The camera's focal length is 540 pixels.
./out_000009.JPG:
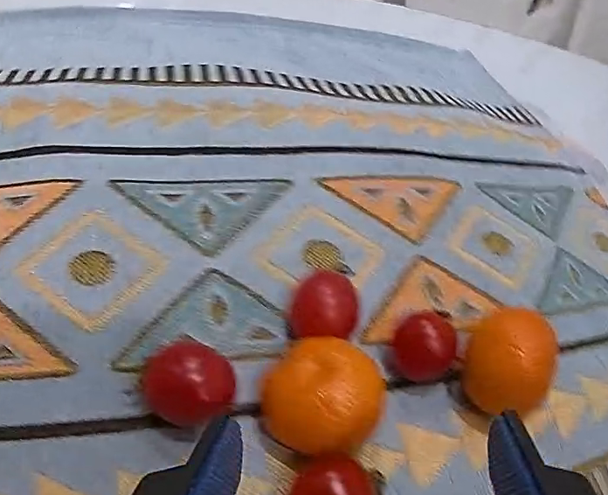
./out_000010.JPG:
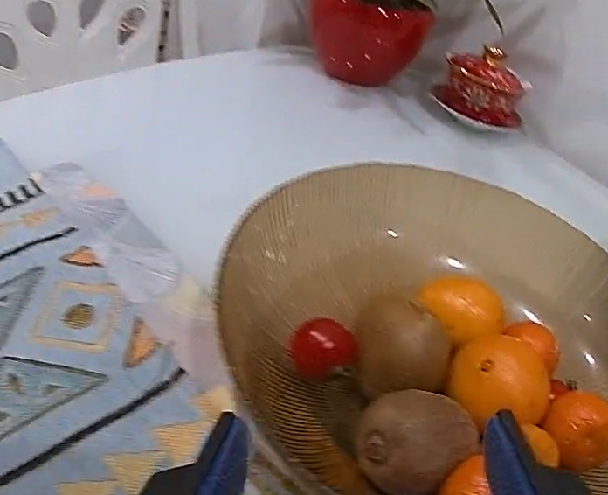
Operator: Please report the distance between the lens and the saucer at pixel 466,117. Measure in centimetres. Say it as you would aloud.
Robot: sixty centimetres
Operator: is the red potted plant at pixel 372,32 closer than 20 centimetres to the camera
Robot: nope
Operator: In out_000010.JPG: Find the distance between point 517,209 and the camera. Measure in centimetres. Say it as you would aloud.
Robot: thirty-six centimetres
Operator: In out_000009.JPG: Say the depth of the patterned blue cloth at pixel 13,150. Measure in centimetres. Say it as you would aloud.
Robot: twenty-three centimetres
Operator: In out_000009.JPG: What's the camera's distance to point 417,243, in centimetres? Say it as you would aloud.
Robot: twenty-six centimetres
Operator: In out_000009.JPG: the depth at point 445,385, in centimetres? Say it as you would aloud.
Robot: twenty-two centimetres
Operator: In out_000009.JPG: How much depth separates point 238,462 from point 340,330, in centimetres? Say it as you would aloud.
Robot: nine centimetres
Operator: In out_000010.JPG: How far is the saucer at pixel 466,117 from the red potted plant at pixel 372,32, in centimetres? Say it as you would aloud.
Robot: fifteen centimetres
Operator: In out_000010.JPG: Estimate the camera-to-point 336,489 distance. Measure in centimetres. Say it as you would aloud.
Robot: twenty-two centimetres
